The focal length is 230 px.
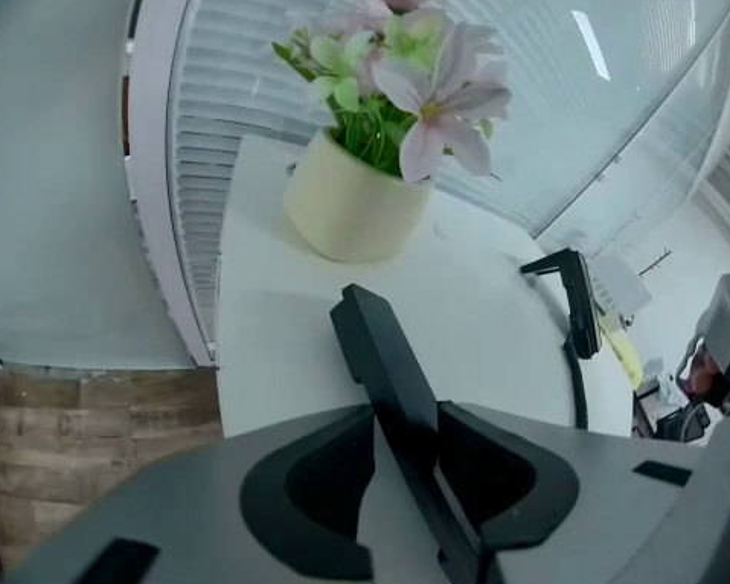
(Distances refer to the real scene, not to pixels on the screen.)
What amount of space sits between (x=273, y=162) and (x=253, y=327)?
0.217 m

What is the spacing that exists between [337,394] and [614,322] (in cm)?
119.2

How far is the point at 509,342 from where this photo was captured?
0.231 meters

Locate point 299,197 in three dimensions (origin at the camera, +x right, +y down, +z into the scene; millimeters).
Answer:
(-54, -76, 179)

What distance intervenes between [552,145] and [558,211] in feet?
1.176

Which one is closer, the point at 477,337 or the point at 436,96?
the point at 436,96

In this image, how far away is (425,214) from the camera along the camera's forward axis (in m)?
0.343

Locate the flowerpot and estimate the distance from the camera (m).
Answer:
(354,205), 0.159 m

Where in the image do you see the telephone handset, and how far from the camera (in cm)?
(380,349), 11.2 cm

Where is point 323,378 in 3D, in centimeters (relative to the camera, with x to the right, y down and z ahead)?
(-2.6, 5.2, 13.6)

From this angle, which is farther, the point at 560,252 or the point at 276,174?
the point at 560,252

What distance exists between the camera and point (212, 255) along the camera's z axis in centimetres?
43.5

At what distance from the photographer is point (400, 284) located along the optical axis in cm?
21.6

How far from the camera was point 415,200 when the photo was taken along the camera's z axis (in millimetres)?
178

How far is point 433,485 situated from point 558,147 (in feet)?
2.480

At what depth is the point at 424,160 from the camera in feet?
0.303

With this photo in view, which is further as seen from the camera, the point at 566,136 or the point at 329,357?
the point at 566,136

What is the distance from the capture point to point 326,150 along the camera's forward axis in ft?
0.482

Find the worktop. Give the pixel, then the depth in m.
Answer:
(505, 317), 0.257 m

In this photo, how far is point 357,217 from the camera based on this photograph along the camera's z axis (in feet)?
0.546
